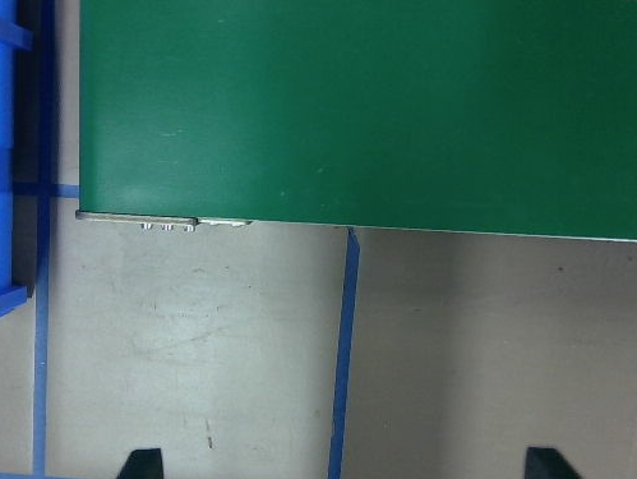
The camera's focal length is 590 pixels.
Looking at this photo, would you say the surface at 175,392 is nearer to the camera than the surface at 329,33?
no
Quick check: how far is the surface at 438,325 from the surface at 409,385, in cm?
about 5.4 cm
How far into the scene is the surface at 409,385, counting from the camera, in cm?
about 47.2 cm
State how much farther from the camera the surface at 515,425 is than the surface at 462,164. Give it in cm.
about 9.3 cm
For this image, determine the depth of the surface at 50,248. Give it in cm.
about 45.6 cm
Let me know the depth of the surface at 438,325. Give it in cm.
about 46.7 cm
Distance, the surface at 515,425 to the surface at 175,392, in cm?
about 27.3 cm
